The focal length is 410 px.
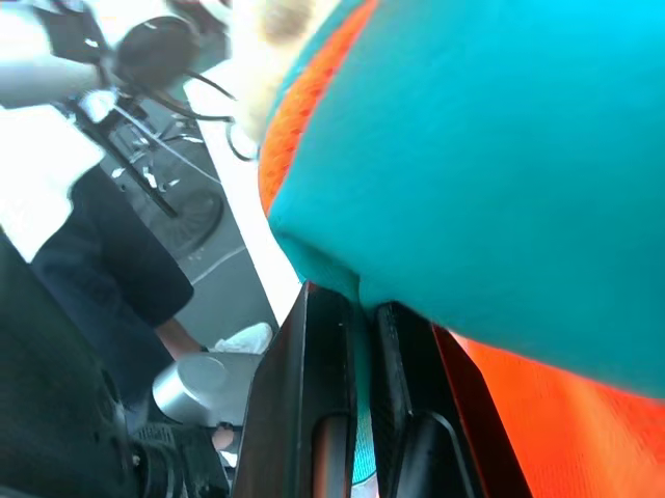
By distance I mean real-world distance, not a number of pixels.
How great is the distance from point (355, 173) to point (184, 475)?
0.334m

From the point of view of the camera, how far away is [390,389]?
6.1 centimetres

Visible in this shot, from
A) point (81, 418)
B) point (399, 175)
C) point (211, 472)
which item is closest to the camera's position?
point (399, 175)

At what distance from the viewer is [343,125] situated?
6.2cm

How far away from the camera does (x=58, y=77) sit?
286 millimetres

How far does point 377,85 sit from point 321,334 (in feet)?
0.125

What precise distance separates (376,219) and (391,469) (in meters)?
0.038

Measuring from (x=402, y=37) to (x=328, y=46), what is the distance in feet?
0.063

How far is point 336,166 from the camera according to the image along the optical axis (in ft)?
0.202

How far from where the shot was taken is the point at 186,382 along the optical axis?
1.358ft

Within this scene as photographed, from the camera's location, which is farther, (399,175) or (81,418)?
(81,418)

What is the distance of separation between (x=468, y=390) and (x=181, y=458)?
33.3 centimetres

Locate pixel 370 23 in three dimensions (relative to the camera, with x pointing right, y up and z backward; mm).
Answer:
(6, 33, -61)

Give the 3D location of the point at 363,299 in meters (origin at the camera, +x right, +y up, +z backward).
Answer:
(0.006, -0.009, -0.071)

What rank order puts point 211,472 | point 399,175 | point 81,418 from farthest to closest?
1. point 211,472
2. point 81,418
3. point 399,175

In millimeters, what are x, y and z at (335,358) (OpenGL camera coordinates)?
(1, -17, -62)

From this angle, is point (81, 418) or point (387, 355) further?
point (81, 418)

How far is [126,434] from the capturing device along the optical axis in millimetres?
275

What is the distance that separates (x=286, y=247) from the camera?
7.2 centimetres

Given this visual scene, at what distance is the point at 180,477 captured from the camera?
1.013ft

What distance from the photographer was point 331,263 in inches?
2.74
